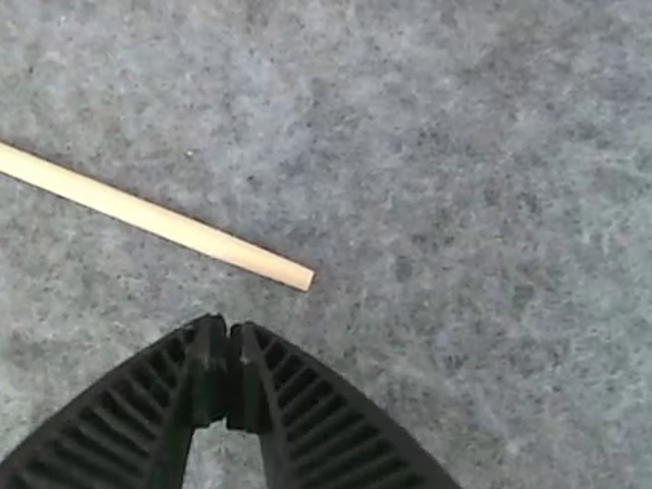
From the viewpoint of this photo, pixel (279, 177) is 14.7 centimetres away.
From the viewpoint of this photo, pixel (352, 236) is 14.6 centimetres away.
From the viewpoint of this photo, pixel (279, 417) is 10.2 centimetres away.
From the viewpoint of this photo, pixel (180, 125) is 14.8 centimetres away.
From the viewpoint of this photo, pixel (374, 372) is 14.2 centimetres away.
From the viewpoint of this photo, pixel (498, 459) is 14.1 centimetres away.
